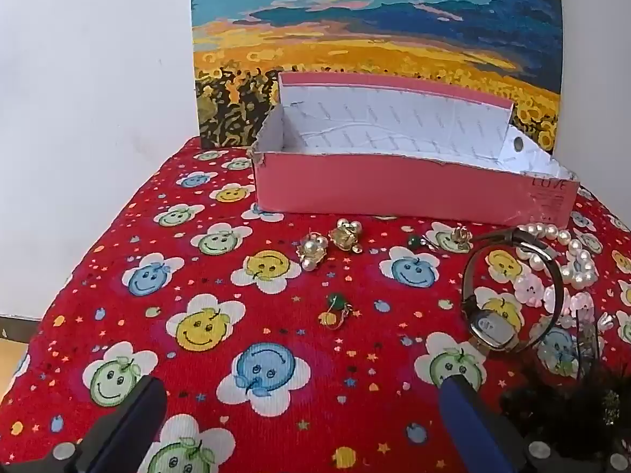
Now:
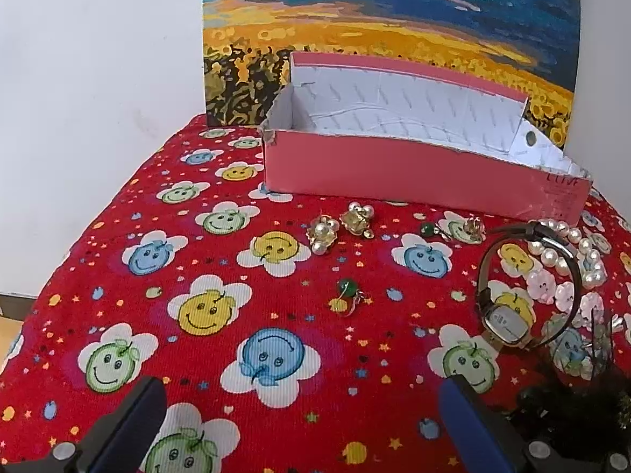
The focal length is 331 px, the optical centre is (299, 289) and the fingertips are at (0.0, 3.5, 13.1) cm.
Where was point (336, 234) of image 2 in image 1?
[325, 251]
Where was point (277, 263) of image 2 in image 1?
[269, 281]
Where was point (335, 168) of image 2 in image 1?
[324, 186]
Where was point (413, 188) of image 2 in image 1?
[401, 202]
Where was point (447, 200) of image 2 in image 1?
[434, 212]
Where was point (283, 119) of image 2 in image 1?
[273, 140]
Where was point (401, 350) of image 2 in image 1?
[388, 359]
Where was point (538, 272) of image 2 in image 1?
[525, 276]
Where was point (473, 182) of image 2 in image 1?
[459, 192]
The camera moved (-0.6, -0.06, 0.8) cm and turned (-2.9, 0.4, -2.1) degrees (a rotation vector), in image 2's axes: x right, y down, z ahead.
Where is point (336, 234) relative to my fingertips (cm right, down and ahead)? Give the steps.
Match in image 1: (325, 251)
Lens distortion: small
Corrected for the turn = (325, 251) rotated by (2.9, -0.4, 2.1) degrees = (325, 235)
Disparity in x = 325 - 336 = -11 px
Pixels from centre = 325 - 299 = 26 px
Depth = (focal length * move right - pixels from centre * move ahead) / disparity = (331 * (-0.6) - 26 * 0.8) / (-11) = (-198.6 - 20.8) / (-11) = -219.4 / (-11) = 19.9 cm
Right of the camera = (x - centre x) * depth / focal length = (336 - 299) * 19.9 / 331 = 2.2 cm
Down from the camera = (y - centre y) * depth / focal length = (234 - 289) * 19.9 / 331 = -3.3 cm
From the fingertips = (right, down, depth) - fingertips = (2.2, -3.3, 19.9) - (0.0, 3.5, 13.1) = (2.2, -6.8, 6.8) cm
Between the fingers? no
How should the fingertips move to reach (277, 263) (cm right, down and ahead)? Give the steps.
Match in image 1: (269, 281)
Lens distortion: small
Corrected for the turn = (269, 281) rotated by (2.9, -0.4, 2.1) degrees = (267, 263)
Disparity in x = 267 - 277 = -10 px
Pixels from centre = 267 - 299 = -32 px
Depth = (focal length * move right - pixels from centre * move ahead) / disparity = (331 * (-0.6) - (-32) * 0.8) / (-10) = (-198.6 - (-25.6)) / (-10) = -173 / (-10) = 17.3 cm
Right of the camera = (x - centre x) * depth / focal length = (277 - 299) * 17.3 / 331 = -1.1 cm
Down from the camera = (y - centre y) * depth / focal length = (263 - 289) * 17.3 / 331 = -1.4 cm
From the fingertips = (right, down, depth) - fingertips = (-1.1, -1.4, 17.3) - (0.0, 3.5, 13.1) = (-1.1, -4.9, 4.2) cm
Between the fingers? no
